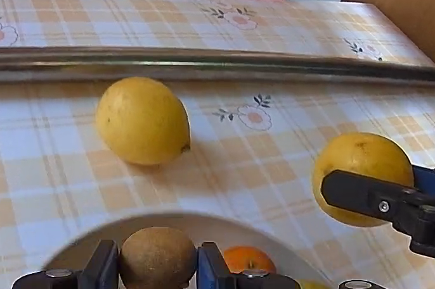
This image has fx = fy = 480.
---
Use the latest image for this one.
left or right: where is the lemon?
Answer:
left
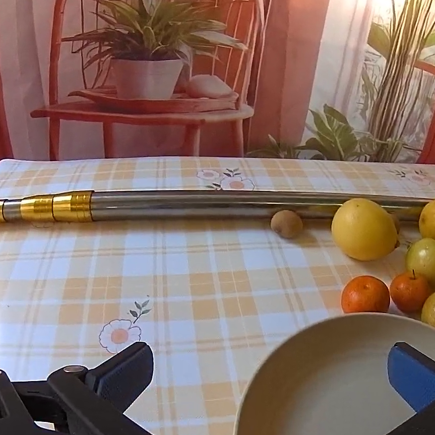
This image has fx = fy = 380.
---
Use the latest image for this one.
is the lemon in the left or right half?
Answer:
right
